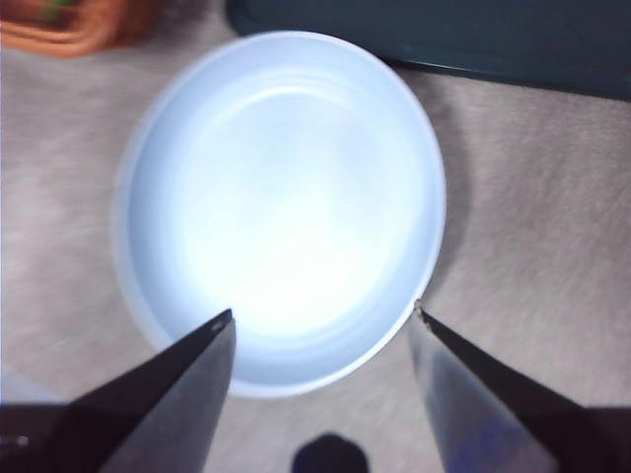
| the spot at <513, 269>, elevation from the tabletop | 0.0 centimetres |
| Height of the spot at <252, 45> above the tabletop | 2.3 centimetres |
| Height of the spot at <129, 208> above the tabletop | 1.9 centimetres |
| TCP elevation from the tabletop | 12.6 centimetres |
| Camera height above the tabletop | 24.4 centimetres |
